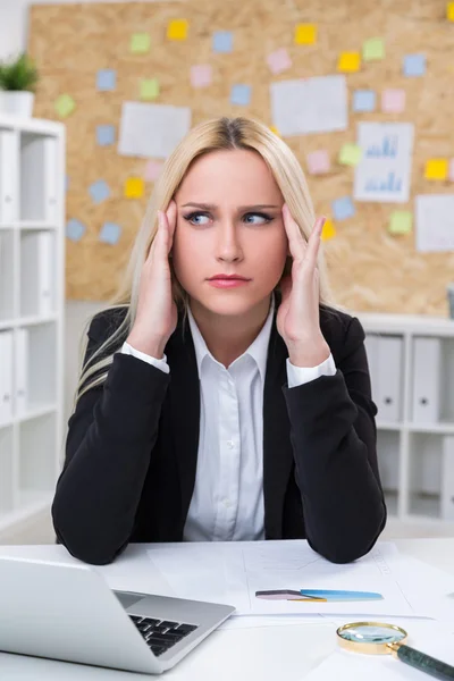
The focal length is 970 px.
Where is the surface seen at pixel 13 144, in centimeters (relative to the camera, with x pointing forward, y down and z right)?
(346, -70, -76)

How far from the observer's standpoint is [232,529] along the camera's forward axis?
64.5 inches

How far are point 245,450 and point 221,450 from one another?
47 mm

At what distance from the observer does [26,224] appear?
11.8 ft

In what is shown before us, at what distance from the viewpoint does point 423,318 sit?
378 cm

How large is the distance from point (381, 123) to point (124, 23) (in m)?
1.16

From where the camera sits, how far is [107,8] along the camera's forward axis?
4055mm

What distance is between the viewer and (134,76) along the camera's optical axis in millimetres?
4043

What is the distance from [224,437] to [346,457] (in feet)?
0.83

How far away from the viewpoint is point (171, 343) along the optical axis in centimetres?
166

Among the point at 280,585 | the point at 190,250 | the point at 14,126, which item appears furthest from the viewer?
the point at 14,126

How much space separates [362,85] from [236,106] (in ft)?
1.67

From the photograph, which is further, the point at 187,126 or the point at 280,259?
the point at 187,126

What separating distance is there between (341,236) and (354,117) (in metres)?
0.46

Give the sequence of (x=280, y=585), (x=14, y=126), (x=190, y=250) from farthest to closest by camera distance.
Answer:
(x=14, y=126)
(x=190, y=250)
(x=280, y=585)

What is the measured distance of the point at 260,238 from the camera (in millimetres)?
1541

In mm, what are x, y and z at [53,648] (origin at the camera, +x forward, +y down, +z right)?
(1003, 317, -178)

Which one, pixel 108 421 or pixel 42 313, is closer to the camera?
pixel 108 421

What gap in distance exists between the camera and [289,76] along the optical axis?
12.6ft

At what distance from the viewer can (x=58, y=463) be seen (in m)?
3.88

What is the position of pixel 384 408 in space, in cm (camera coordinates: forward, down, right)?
(371, 26, 60)

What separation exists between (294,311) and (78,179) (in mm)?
2787

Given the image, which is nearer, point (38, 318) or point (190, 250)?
point (190, 250)
